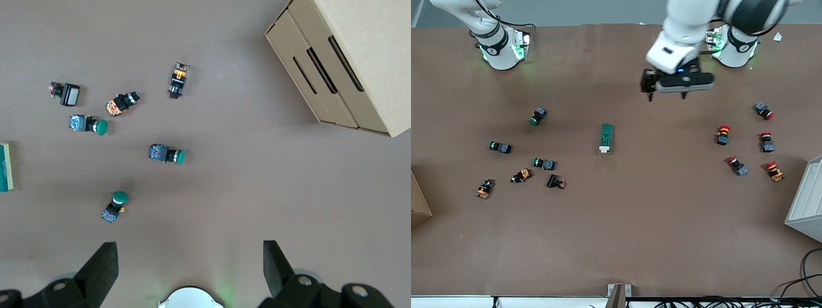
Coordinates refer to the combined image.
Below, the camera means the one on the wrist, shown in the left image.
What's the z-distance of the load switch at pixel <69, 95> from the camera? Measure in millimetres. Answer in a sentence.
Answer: The image puts the load switch at pixel <69, 95> at a depth of 564 mm.
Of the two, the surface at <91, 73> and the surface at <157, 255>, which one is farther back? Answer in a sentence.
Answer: Comparing the surface at <157, 255> and the surface at <91, 73>, the more distant object is the surface at <157, 255>.
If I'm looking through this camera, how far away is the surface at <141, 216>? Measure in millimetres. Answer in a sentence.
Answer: The estimated depth of the surface at <141, 216> from the camera is 655 mm.
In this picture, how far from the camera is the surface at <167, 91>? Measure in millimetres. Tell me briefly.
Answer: The depth of the surface at <167, 91> is 584 mm.
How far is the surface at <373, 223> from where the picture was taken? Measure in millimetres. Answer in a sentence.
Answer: The surface at <373, 223> appears at a camera distance of 645 mm.
